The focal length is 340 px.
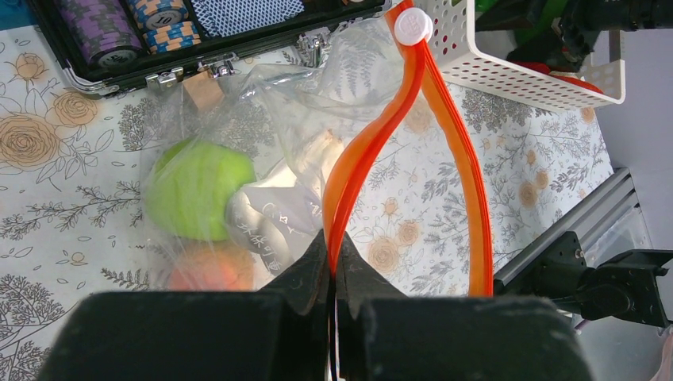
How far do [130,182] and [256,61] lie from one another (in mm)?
157

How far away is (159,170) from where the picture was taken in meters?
0.27

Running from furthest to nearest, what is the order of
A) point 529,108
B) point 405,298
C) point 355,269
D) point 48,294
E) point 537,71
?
1. point 529,108
2. point 537,71
3. point 48,294
4. point 355,269
5. point 405,298

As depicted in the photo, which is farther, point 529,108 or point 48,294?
point 529,108

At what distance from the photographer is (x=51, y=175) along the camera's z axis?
0.25 m

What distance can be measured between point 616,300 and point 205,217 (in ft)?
1.41

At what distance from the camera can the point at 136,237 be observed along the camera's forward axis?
0.27 meters

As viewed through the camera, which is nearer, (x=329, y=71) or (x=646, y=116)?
(x=329, y=71)

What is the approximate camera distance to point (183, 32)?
256 mm

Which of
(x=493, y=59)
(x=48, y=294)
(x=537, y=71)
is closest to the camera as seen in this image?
(x=48, y=294)

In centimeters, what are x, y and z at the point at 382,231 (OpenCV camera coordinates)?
(4.9, 4.1, 37.8)

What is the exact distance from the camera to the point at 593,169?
56.6cm

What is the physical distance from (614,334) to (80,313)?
0.75 meters

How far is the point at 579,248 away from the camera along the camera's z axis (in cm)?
51.9

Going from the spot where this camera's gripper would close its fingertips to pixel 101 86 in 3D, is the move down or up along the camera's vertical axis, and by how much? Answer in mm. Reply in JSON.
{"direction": "up", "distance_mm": 95}

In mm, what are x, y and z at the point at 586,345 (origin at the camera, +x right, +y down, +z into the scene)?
(387, 237, 526)

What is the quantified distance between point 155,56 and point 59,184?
0.397 ft

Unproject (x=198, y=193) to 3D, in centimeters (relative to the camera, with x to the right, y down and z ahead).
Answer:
(-10.0, -0.1, 24.5)

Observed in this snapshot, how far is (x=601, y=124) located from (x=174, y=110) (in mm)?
674

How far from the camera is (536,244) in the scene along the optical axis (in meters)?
0.49

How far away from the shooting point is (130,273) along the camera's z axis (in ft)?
0.89

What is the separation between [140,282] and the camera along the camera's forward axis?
27.4cm

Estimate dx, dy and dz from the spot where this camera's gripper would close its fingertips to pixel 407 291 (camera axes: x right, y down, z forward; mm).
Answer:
(81, 92, 239)

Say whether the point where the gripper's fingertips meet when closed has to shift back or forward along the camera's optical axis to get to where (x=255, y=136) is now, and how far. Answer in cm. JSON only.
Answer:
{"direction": "forward", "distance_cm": 17.2}

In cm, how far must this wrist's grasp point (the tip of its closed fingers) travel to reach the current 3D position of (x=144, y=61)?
20.4

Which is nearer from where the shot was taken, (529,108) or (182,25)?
(182,25)

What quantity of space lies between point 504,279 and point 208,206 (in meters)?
0.40
